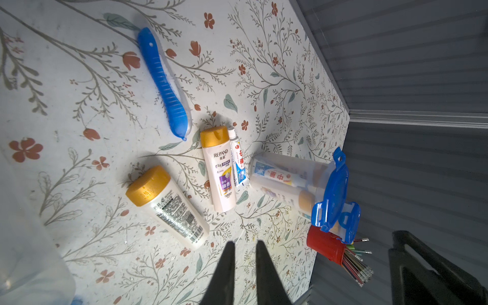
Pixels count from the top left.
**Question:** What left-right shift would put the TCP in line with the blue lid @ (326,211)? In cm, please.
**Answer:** Right 9.9 centimeters

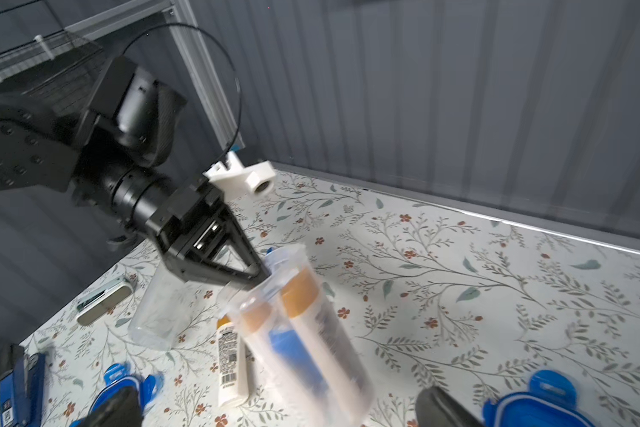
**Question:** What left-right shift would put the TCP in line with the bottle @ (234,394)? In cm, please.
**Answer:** Left 5.9 centimeters

